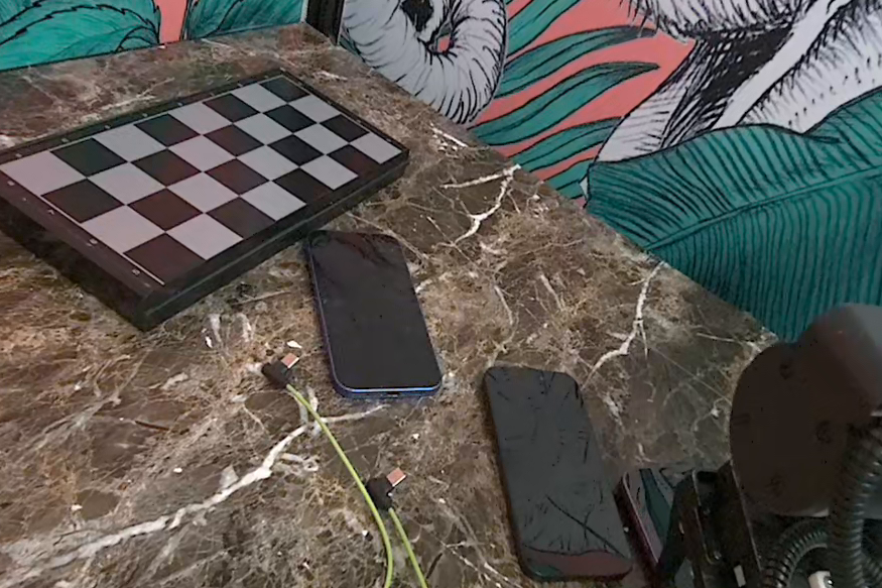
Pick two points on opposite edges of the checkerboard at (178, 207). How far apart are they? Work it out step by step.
Actual size: about 28.2 cm
Edges: (35, 251), (394, 143)
Size in pixels = sqrt((394 - 35)^2 + (251 - 143)^2) = 375 px
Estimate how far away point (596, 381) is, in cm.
51.0
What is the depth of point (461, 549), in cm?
37.3
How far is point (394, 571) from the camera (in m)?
0.35
